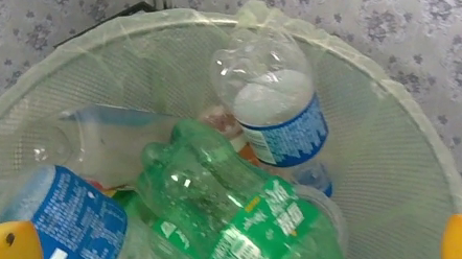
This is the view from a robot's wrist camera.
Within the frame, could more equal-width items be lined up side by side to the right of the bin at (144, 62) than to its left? yes
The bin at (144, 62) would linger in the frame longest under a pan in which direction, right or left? left
